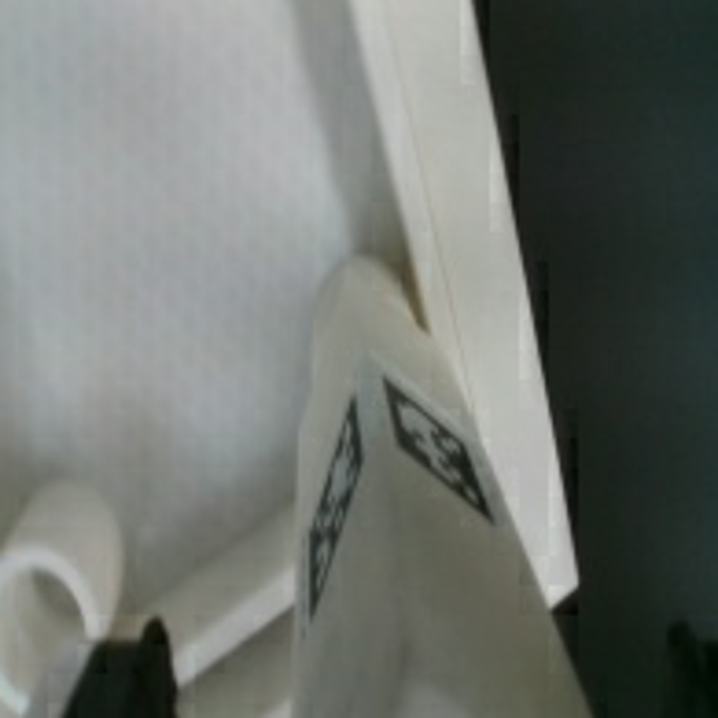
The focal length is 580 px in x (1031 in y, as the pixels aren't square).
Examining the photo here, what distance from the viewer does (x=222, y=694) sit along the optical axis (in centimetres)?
19.4

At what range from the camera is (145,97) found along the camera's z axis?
0.558 feet

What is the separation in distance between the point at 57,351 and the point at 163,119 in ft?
0.172

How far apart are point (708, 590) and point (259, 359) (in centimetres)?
18.0

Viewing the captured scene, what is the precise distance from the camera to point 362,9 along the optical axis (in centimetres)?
14.8

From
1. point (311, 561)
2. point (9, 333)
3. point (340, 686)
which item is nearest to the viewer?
point (340, 686)

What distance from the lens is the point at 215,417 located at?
0.621ft

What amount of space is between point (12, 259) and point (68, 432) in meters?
0.033

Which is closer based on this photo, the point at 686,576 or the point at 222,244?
the point at 222,244

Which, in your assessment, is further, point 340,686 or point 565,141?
point 565,141

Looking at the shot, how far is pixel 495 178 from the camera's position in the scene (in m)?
0.156

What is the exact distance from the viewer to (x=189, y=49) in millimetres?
169

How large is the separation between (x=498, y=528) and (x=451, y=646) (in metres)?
0.039

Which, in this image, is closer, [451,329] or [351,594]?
[351,594]

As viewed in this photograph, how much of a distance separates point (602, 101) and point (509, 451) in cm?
7.1

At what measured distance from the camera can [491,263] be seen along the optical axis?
16.1cm

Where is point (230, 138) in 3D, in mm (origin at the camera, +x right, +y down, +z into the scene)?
(-38, -37, 174)

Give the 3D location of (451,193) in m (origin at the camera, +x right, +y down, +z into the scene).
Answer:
(0.025, -0.025, 0.156)

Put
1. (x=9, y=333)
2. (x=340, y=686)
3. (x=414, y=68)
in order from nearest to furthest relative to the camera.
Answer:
1. (x=340, y=686)
2. (x=414, y=68)
3. (x=9, y=333)

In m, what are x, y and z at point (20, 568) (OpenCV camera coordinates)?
(-0.098, 0.034, 0.171)

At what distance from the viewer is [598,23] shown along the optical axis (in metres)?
0.180

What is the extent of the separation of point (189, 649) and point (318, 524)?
0.291ft

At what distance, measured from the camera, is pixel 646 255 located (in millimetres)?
196
